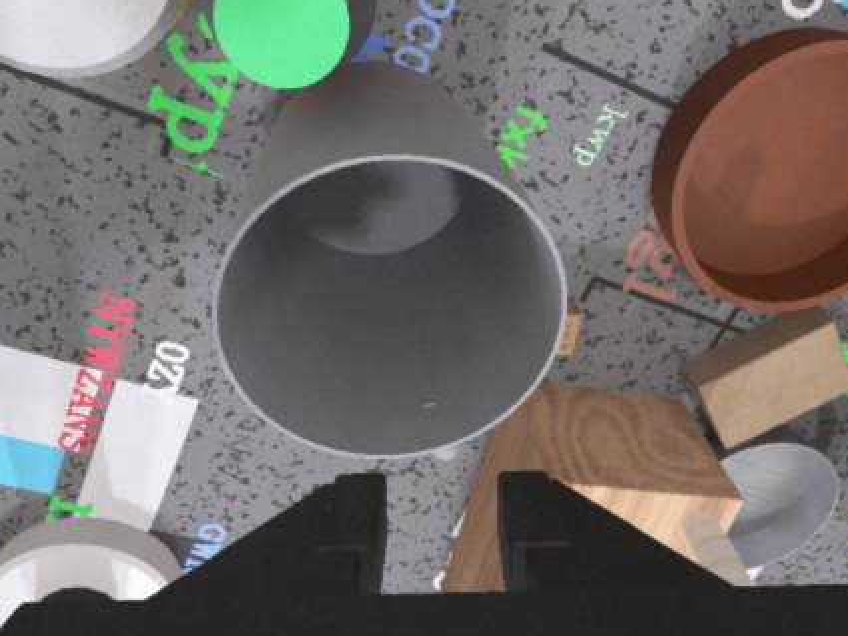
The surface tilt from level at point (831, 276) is 89 deg.
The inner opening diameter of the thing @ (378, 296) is 3.6 inches.
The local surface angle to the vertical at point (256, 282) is 3 deg.
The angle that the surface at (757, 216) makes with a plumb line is 90 deg.
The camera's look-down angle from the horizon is 58 deg.
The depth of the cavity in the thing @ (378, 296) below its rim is 4.7 inches.
